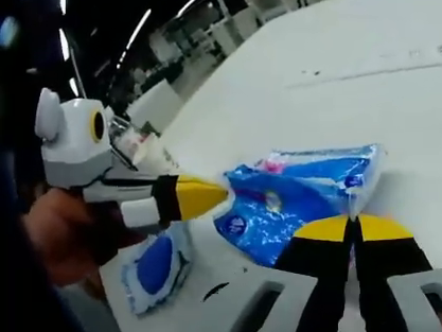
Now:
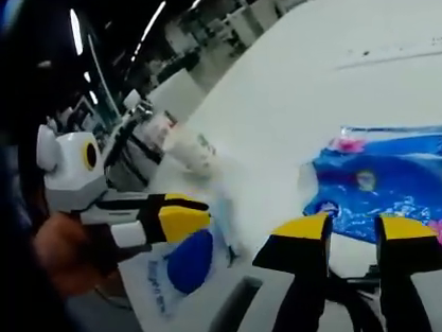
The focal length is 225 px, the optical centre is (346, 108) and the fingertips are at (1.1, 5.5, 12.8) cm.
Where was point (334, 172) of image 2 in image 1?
[247, 190]
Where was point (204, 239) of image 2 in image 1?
[165, 245]
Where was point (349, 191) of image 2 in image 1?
[258, 210]
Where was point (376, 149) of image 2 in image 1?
[298, 171]
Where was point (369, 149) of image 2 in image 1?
[288, 171]
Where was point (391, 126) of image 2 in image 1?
[320, 149]
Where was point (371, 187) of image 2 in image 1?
[277, 208]
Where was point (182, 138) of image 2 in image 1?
[149, 153]
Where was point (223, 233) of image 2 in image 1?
[179, 239]
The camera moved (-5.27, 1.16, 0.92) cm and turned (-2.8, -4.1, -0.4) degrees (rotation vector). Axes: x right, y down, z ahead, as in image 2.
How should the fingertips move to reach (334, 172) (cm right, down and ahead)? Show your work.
Same point in image 1: (247, 190)
Lens distortion: too large to triangulate
Depth ≈ 18.8 cm
Right of the camera ≈ -1.1 cm
Down from the camera ≈ 5.5 cm
From the fingertips = (right, down, depth) - fingertips = (-1.1, 5.5, 18.8) - (1.1, 5.5, 12.8) = (-2.2, 0.0, 6.0) cm
If I closed now, would that point be between the fingertips? no
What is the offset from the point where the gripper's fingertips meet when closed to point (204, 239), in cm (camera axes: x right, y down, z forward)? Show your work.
Same point in image 1: (165, 245)
Lens distortion: too large to triangulate
Depth ≈ 18.9 cm
Right of the camera ≈ -16.6 cm
Down from the camera ≈ 15.2 cm
From the fingertips = (right, down, depth) - fingertips = (-16.6, 15.2, 18.9) - (1.1, 5.5, 12.8) = (-17.7, 9.7, 6.1) cm
If I closed now, would that point be between the fingertips? no
